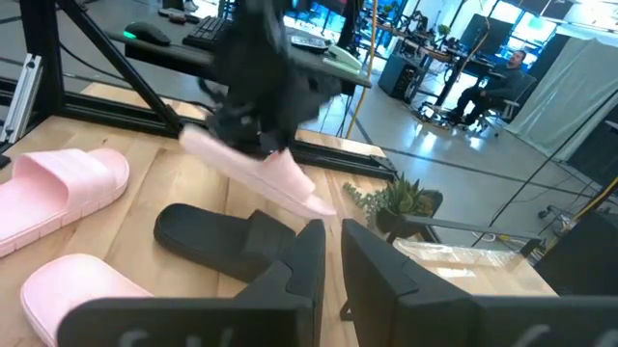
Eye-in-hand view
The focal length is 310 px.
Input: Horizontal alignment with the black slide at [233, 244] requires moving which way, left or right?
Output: left
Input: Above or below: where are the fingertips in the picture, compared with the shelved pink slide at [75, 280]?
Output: above
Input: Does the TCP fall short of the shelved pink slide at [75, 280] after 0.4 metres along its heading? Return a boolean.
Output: false
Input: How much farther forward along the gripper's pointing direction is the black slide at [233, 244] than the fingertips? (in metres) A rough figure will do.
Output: 0.27 metres
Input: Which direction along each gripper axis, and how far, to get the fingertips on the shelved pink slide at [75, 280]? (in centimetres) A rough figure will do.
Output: left 25 centimetres; down 16 centimetres; forward 17 centimetres
